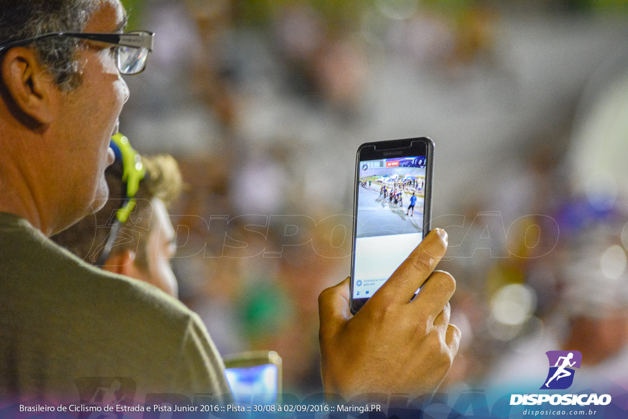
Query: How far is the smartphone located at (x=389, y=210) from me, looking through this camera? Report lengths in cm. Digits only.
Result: 43.1
